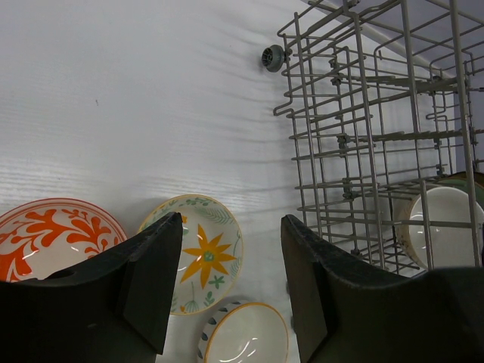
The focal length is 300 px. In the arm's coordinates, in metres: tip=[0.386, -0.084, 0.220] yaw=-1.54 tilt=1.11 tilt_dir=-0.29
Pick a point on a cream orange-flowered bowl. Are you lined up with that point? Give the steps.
Cream orange-flowered bowl: pixel (48, 234)
Going straight down, the gripper lands at: (139, 222)
Offset right in the picture ≈ -0.084 m
Offset up in the picture ≈ -0.010 m
Picture right, in the arm's axes = (cos(yaw), sin(yaw)) = (cos(-1.54), sin(-1.54)) = (0.031, -1.000)
Picture up, in the arm's axes = (-sin(yaw), cos(yaw)) = (1.000, 0.031)
Move = offset right * picture right + offset up * picture up = -0.084 * (0.031, -1.000) + (-0.010) * (1.000, 0.031) = (-0.013, 0.084) m
Target = tip + move = (0.386, -0.084) + (-0.013, 0.084) = (0.373, 0.000) m
Length of the move = sqrt((-0.013)^2 + 0.084^2) = 0.085 m
Lined up (within 0.02 m)? 0.085 >= 0.02, so no
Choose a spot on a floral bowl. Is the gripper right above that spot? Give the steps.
Floral bowl: pixel (212, 247)
Going straight down, the gripper lands at: (139, 222)
Offset right in the picture ≈ 0.081 m
Offset up in the picture ≈ -0.030 m
Picture right, in the arm's axes = (cos(yaw), sin(yaw)) = (cos(-1.54), sin(-1.54)) = (0.031, -1.000)
Picture up, in the arm's axes = (-sin(yaw), cos(yaw)) = (1.000, 0.031)
Move = offset right * picture right + offset up * picture up = 0.081 * (0.031, -1.000) + (-0.030) * (1.000, 0.031) = (-0.027, -0.082) m
Target = tip + move = (0.386, -0.084) + (-0.027, -0.082) = (0.359, -0.166) m
Length of the move = sqrt((-0.027)^2 + (-0.082)^2) = 0.086 m
Lined up (within 0.02 m)? 0.086 >= 0.02, so no
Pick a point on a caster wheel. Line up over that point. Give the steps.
Caster wheel: pixel (274, 54)
Going straight down, the gripper lands at: (139, 222)
Offset right in the picture ≈ 0.157 m
Offset up in the picture ≈ 0.223 m
Picture right, in the arm's axes = (cos(yaw), sin(yaw)) = (cos(-1.54), sin(-1.54)) = (0.031, -1.000)
Picture up, in the arm's axes = (-sin(yaw), cos(yaw)) = (1.000, 0.031)
Move = offset right * picture right + offset up * picture up = 0.157 * (0.031, -1.000) + 0.223 * (1.000, 0.031) = (0.228, -0.150) m
Target = tip + move = (0.386, -0.084) + (0.228, -0.150) = (0.614, -0.234) m
Length of the move = sqrt(0.228^2 + (-0.150)^2) = 0.273 m
Lined up to begin with (within 0.02 m)? 0.273 >= 0.02, so no
